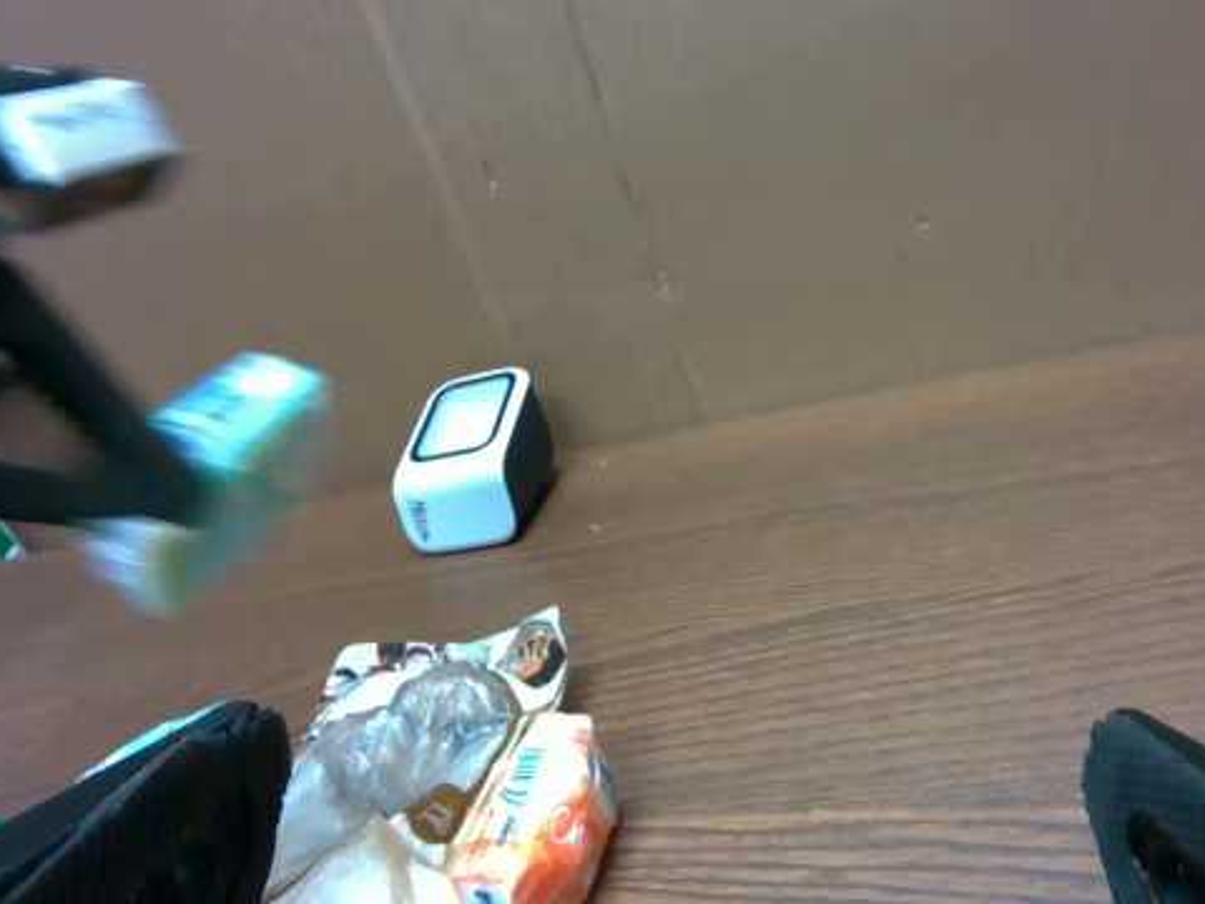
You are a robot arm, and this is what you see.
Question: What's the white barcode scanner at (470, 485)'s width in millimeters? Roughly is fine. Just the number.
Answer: 115

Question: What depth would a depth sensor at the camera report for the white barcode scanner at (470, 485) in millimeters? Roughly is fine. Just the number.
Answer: 555

